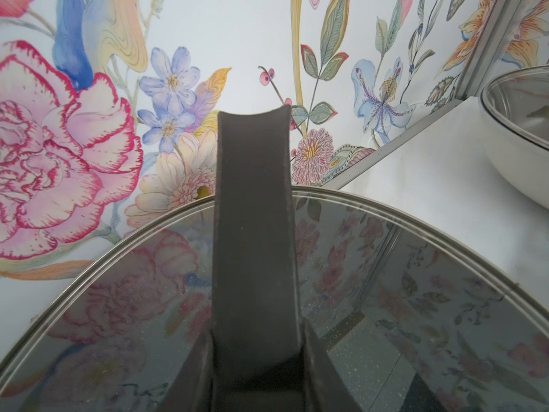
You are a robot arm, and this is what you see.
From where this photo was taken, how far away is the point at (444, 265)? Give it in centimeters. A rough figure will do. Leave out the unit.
16
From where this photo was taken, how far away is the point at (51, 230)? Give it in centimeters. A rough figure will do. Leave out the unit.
17
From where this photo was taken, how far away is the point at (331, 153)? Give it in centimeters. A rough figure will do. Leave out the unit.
38
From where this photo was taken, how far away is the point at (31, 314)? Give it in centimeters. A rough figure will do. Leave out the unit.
19
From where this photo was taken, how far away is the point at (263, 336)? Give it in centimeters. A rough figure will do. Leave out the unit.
7
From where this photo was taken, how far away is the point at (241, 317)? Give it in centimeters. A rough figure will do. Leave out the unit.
8
